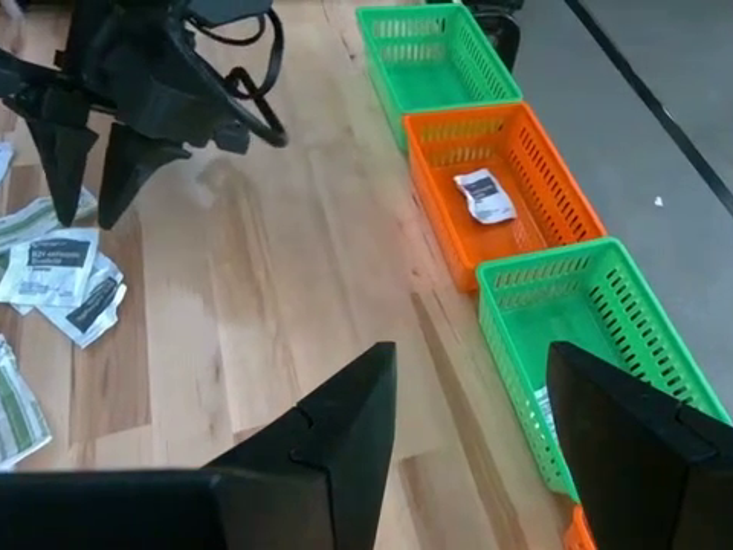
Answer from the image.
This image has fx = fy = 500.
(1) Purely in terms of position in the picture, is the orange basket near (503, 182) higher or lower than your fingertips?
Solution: Higher.
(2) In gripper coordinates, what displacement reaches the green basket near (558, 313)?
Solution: 8.4 centimetres to the right / 10.3 centimetres down / 24.4 centimetres forward.
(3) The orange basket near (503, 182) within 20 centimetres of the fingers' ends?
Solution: No.
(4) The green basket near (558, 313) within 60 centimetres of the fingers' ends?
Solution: Yes.
